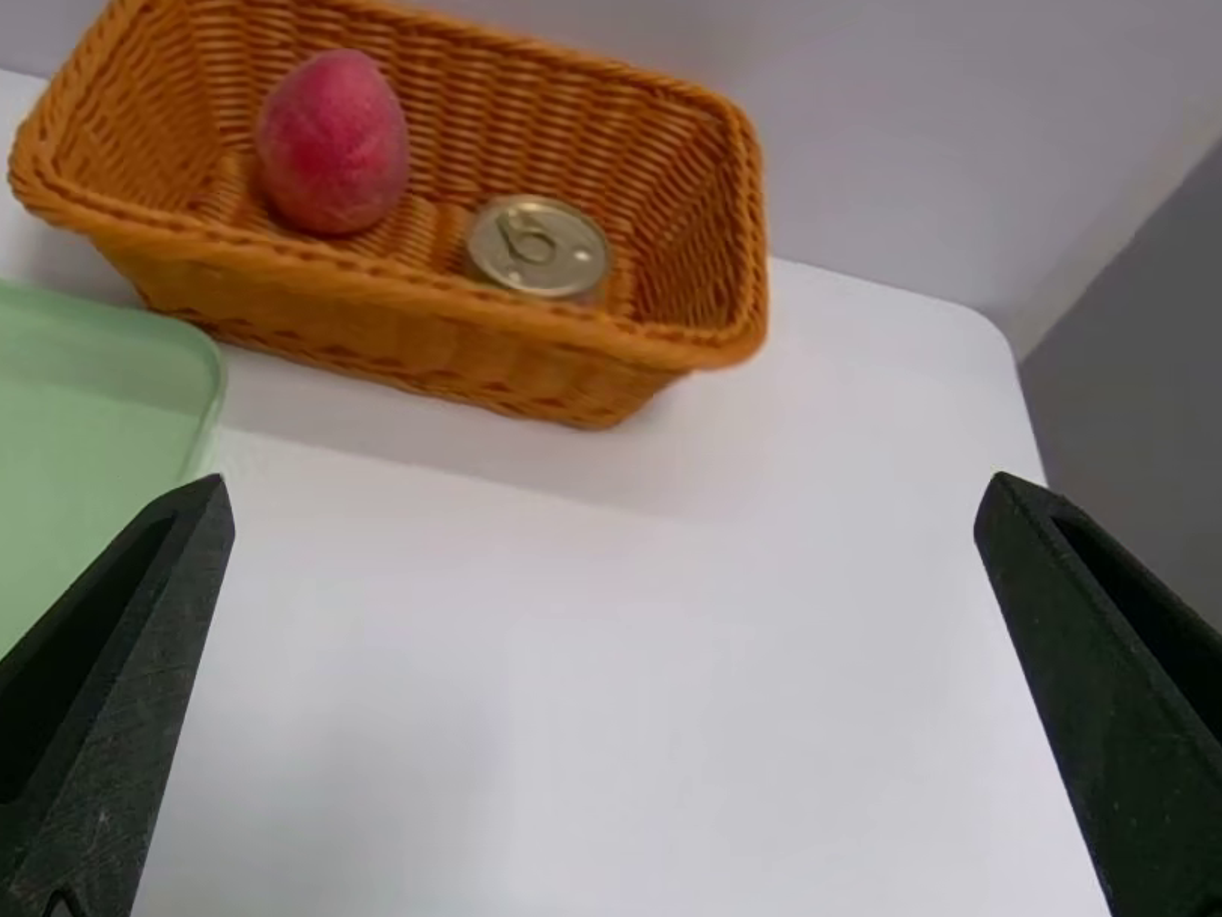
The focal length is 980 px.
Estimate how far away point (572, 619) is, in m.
0.397
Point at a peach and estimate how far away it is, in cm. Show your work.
Pixel: (331, 130)
Edge pixels: (257, 153), (406, 132)
Apparent span = sqrt((406 - 257)^2 + (153 - 132)^2) = 150 px
Real span ≈ 6.7 cm
Distance from the camera = focal length * real span / apparent span = 980 * 6.7 / 150 = 43.8 cm
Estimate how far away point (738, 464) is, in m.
0.465
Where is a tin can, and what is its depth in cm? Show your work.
Pixel: (539, 246)
Edge pixels: (469, 229), (610, 264)
Apparent span = sqrt((610 - 469)^2 + (264 - 229)^2) = 145 px
Real span ≈ 6.5 cm
Distance from the camera = focal length * real span / apparent span = 980 * 6.5 / 145 = 43.9 cm
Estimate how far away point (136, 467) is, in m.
0.391
